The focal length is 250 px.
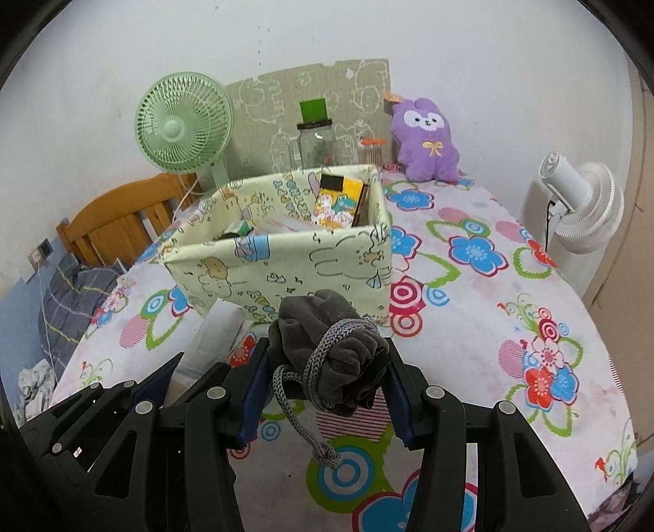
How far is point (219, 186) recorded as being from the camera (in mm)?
521

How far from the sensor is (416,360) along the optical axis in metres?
0.185

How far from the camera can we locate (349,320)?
10.0 cm

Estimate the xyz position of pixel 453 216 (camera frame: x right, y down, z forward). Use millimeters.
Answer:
(197, -97, 342)

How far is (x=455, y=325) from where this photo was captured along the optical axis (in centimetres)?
20.2

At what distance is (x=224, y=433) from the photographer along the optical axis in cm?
6.1

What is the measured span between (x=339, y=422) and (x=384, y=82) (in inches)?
25.44

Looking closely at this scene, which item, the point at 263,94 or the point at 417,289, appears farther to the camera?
the point at 263,94

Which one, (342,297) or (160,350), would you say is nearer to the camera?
(342,297)

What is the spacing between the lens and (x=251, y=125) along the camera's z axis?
1.755 ft

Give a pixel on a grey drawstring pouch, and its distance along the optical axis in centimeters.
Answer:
(329, 352), 9.0 centimeters

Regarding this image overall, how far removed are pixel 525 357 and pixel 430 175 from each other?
401 mm

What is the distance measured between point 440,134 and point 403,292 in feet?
1.295

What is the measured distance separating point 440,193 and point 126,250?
1065 millimetres

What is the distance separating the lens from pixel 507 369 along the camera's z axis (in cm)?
15.7

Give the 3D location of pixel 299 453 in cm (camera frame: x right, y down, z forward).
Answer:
(-1.8, 11.9, 14.4)

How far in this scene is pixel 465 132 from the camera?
495 millimetres

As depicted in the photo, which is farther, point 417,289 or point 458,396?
point 417,289
